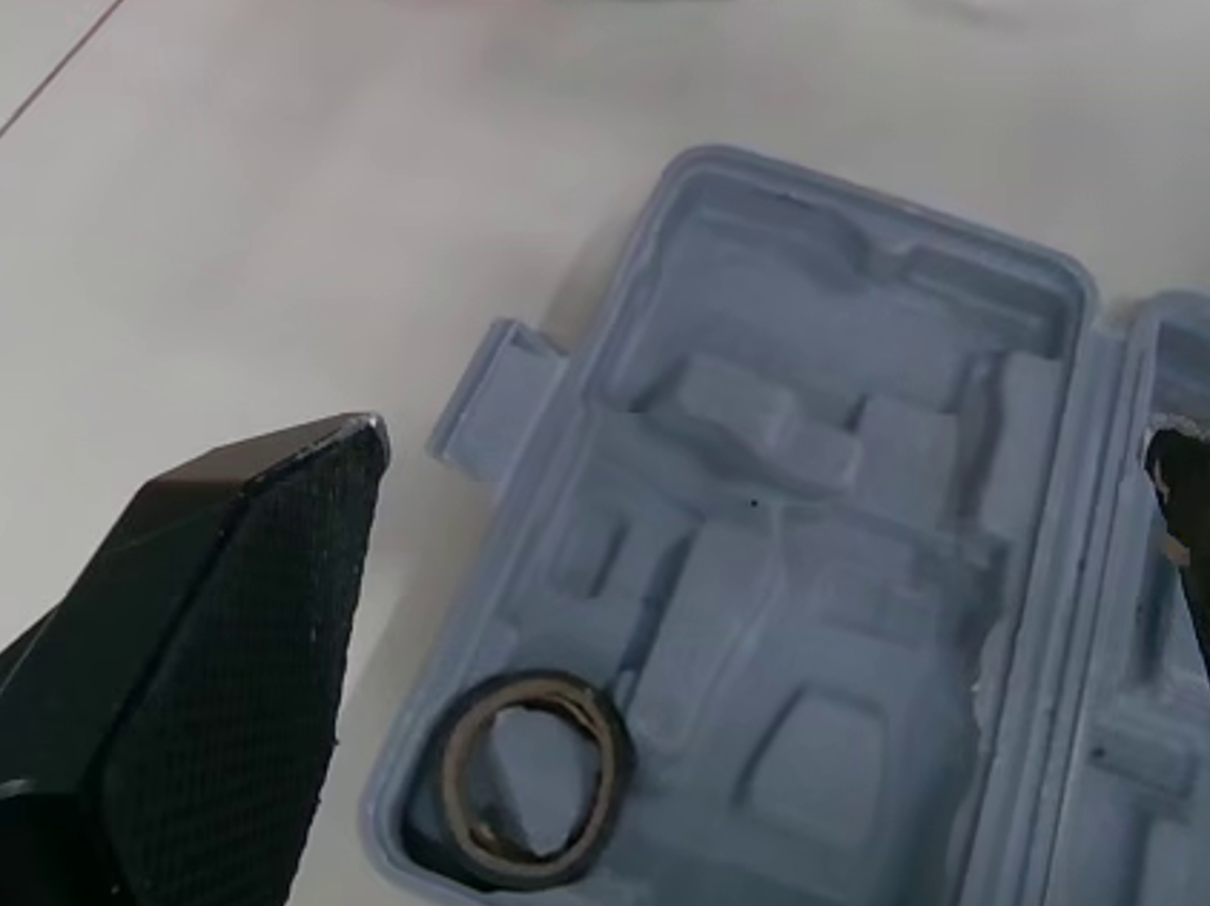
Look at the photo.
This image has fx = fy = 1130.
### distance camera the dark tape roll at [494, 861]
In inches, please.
about 8.8 inches

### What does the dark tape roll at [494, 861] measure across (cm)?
about 4.1 centimetres

